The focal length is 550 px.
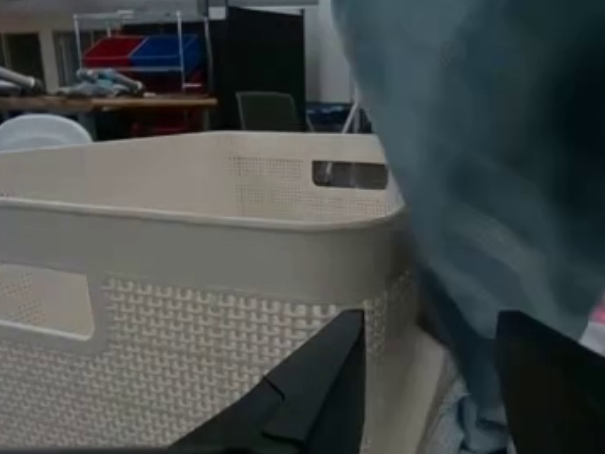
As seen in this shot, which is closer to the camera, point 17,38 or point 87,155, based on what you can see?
point 87,155

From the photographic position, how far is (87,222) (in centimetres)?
19.3

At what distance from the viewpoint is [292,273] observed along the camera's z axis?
166mm

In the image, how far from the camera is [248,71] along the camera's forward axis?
12.168 ft

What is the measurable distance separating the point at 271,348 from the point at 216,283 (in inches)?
1.07

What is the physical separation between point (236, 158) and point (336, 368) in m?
0.526

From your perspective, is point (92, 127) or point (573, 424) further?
point (92, 127)

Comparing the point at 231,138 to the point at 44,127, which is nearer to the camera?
the point at 231,138

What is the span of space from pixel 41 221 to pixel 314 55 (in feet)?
17.035

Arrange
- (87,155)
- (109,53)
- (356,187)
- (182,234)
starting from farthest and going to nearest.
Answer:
1. (109,53)
2. (356,187)
3. (87,155)
4. (182,234)

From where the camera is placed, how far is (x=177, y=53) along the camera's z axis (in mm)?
4773

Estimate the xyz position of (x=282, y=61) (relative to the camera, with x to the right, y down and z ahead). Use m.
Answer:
(-0.127, -1.150, 3.922)

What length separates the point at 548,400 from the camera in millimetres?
77

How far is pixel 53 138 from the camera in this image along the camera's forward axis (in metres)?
2.466

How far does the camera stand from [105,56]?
5.067 metres

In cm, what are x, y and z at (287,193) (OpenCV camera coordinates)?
(-1.3, -3.3, 56.9)

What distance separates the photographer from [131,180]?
481mm

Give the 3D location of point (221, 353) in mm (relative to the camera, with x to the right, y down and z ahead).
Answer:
(-26, 42, 188)

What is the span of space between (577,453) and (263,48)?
3978 millimetres

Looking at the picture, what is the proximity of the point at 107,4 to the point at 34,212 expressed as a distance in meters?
6.416

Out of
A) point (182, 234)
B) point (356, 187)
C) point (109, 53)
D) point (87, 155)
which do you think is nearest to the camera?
point (182, 234)

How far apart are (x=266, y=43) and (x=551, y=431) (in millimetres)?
3995

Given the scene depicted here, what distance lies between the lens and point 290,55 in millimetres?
4004
